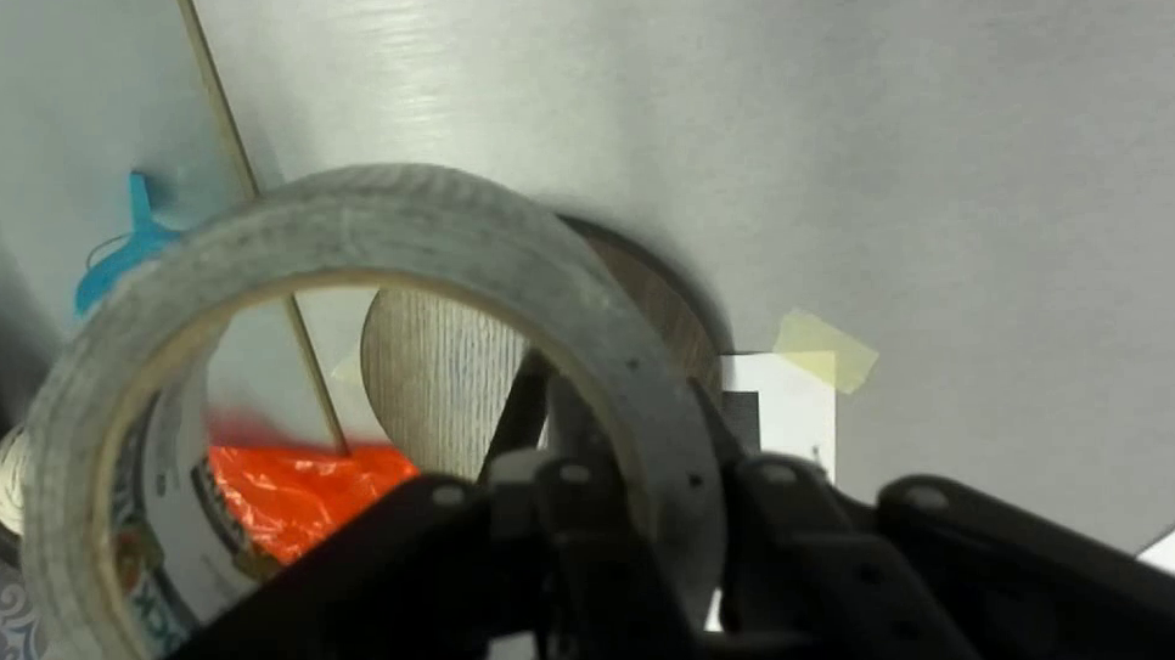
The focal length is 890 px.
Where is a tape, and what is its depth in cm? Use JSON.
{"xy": [811, 345], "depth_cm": 38.1}
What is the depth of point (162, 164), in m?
0.411
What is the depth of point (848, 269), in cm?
35.9
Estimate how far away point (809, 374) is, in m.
0.390
